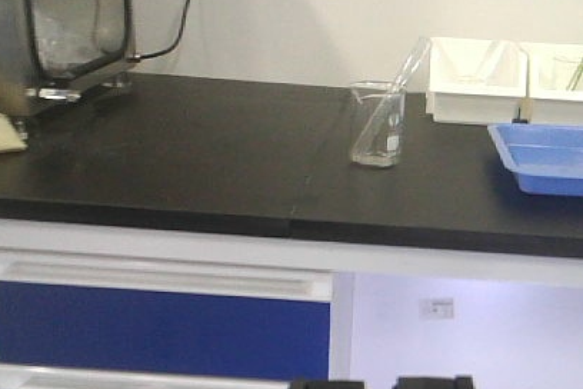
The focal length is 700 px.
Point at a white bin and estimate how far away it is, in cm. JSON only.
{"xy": [479, 65], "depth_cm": 130.6}
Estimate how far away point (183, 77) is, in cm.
138.5
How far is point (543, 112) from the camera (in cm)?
112.5
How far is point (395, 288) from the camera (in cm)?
115.4
